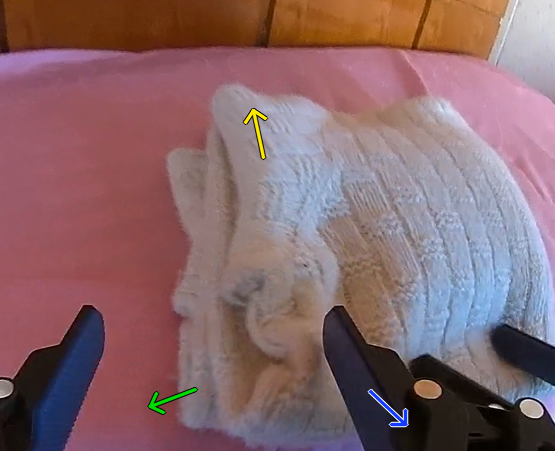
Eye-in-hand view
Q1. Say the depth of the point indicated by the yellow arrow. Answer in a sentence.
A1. In camera coordinates, the point indicated by the yellow arrow has a depth of 21.1 centimetres.

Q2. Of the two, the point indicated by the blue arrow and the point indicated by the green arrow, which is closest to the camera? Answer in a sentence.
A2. Of the point indicated by the blue arrow and the point indicated by the green arrow, the camera is closer to the point indicated by the blue arrow.

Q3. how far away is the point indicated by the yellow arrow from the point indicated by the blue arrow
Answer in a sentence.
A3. The 3D distance between the point indicated by the blue arrow and the point indicated by the yellow arrow comes to 18.0 centimetres.

